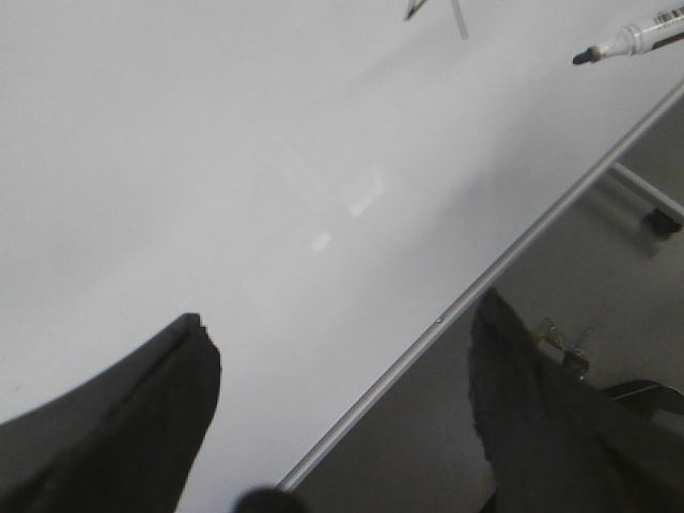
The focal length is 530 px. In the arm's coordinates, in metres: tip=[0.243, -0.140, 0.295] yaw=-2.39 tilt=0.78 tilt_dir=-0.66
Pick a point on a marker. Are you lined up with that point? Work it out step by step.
Marker: pixel (647, 34)
Where the gripper would land, going straight down: (399, 457)
Error right in the picture ≈ 0.119 m
Error up in the picture ≈ 0.155 m
Picture right, in the arm's axes = (cos(yaw), sin(yaw)) = (cos(-2.39), sin(-2.39)) = (-0.731, -0.683)
Picture up, in the arm's axes = (-sin(yaw), cos(yaw)) = (0.683, -0.731)
Move = error right × picture right + error up × picture up = 0.119 × (-0.731, -0.683) + 0.155 × (0.683, -0.731) = (0.019, -0.195) m
New position = tip + move = (0.243, -0.140) + (0.019, -0.195) = (0.262, -0.335) m
Distance to move = √(0.019² + (-0.195)²) = 0.196 m
Lined up (within 0.02 m)? 0.196 ≥ 0.02, so no
